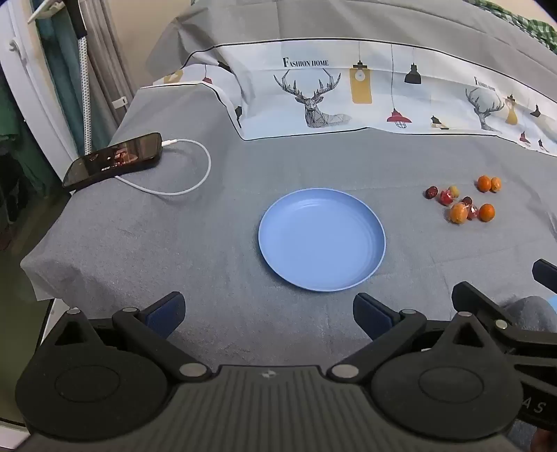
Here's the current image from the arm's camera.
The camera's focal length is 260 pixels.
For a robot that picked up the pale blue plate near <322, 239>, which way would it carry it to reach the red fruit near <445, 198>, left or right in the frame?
Right.
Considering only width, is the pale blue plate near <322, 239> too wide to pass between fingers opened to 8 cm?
Yes.
